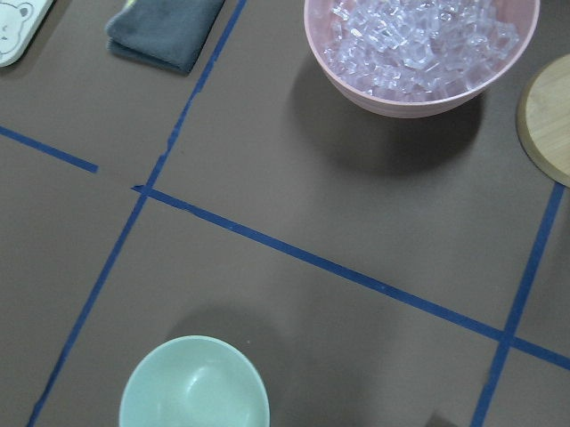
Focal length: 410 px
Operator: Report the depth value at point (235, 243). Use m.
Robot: 0.439 metres
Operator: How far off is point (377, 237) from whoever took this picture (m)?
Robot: 0.414 metres
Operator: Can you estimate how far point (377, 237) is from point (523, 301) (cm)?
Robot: 14.3 centimetres
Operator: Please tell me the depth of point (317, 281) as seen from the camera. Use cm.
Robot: 41.5 centimetres
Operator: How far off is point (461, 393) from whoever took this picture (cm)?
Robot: 37.1 centimetres
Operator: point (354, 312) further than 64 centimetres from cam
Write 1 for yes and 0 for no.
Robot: 0
